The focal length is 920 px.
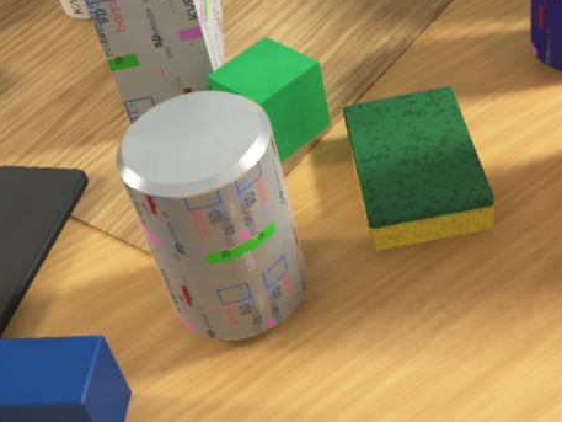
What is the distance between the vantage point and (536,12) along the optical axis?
0.564 metres

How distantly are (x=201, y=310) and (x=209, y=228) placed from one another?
6.1 centimetres

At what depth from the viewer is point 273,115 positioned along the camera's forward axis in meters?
0.542

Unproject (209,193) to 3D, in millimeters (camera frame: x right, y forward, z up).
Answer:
(-31, 399, 8)

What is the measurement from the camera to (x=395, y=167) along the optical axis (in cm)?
51.1

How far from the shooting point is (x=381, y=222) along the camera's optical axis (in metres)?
0.485

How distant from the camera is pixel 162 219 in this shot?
1.355 ft

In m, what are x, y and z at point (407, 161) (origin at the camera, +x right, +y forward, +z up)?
(0.071, 0.512, 0.028)

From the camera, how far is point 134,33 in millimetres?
556

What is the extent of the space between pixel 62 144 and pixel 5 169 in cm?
4.3

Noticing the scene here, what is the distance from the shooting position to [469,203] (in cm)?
48.2

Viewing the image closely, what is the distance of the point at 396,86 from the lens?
23.70 inches

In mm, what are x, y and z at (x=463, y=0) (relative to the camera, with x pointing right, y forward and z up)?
(131, 659, 152)

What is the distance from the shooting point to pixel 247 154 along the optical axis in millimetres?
405
